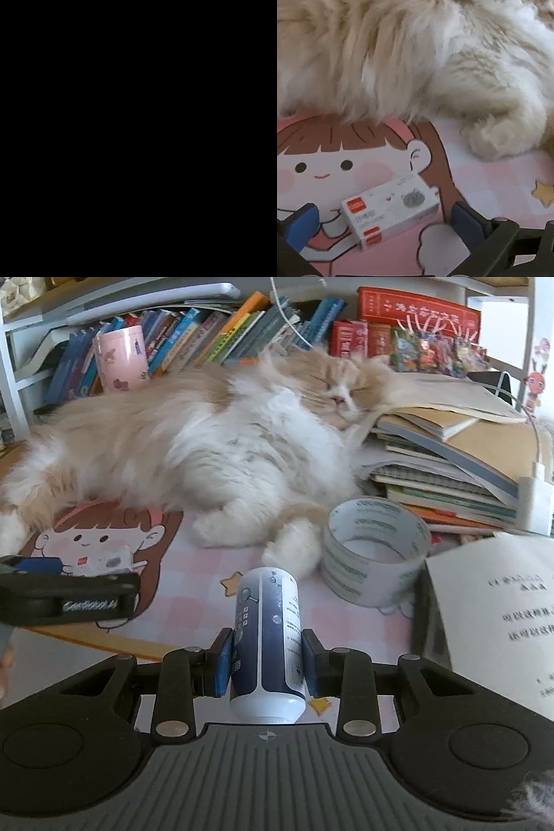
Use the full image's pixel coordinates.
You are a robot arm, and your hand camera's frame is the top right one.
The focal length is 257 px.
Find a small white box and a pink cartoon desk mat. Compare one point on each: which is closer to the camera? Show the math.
Small white box: pixel (390, 216), depth ≈ 14.3 cm
Pink cartoon desk mat: pixel (488, 182), depth ≈ 17.6 cm
Compare the depths: 14.3 < 17.6
Answer: small white box
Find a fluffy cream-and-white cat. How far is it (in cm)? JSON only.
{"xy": [368, 45], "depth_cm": 19.5}
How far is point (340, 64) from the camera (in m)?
0.201
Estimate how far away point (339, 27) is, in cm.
19.2
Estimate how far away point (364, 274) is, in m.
0.129
